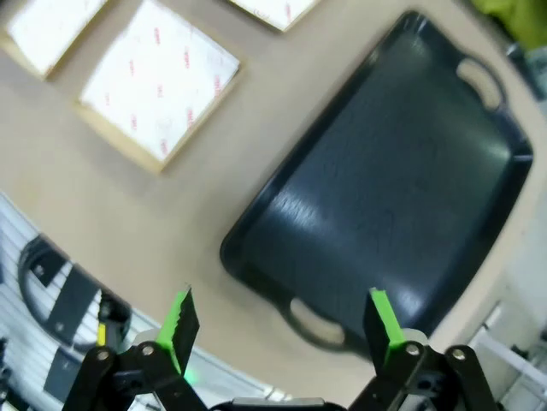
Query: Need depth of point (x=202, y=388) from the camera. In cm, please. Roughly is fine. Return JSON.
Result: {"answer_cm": 50}
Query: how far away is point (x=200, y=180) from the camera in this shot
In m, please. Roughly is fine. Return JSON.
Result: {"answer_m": 0.31}
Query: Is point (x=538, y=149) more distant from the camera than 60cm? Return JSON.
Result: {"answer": false}
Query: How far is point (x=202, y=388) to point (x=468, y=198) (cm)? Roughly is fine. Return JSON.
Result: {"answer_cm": 54}
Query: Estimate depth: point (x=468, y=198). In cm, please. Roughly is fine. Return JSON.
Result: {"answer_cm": 36}
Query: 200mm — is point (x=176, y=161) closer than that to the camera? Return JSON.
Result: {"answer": false}
